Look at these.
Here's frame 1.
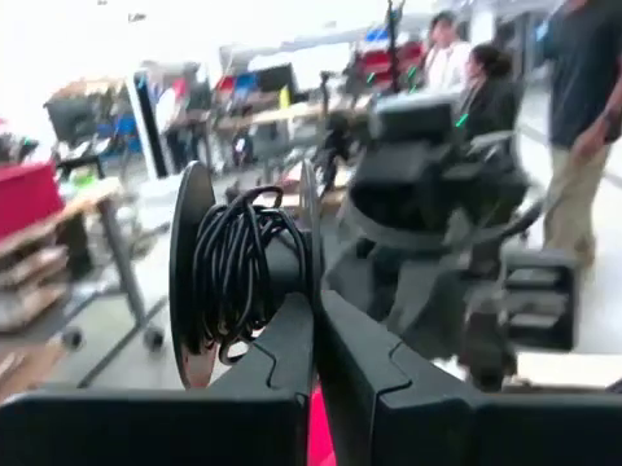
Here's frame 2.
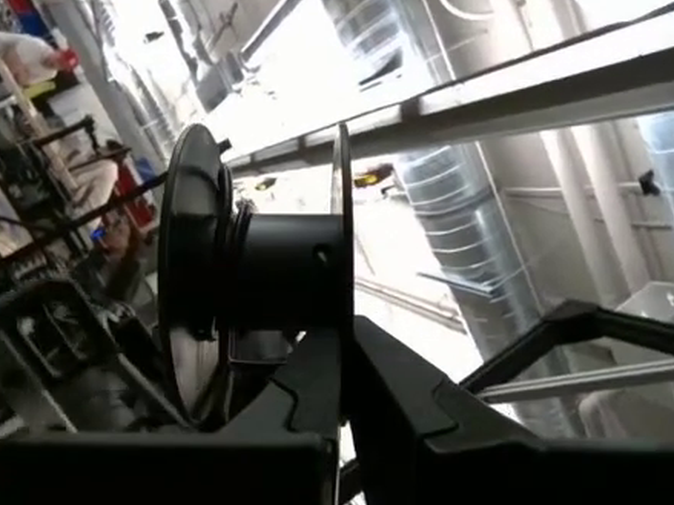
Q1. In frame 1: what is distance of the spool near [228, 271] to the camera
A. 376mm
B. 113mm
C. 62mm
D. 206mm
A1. B

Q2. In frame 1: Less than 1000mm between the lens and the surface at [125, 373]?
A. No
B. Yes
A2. A

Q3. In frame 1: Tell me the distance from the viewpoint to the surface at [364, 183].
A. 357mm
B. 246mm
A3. B

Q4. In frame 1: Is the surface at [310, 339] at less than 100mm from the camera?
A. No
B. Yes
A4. B

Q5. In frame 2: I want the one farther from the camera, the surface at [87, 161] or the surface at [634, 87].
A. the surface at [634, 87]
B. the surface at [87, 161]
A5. B

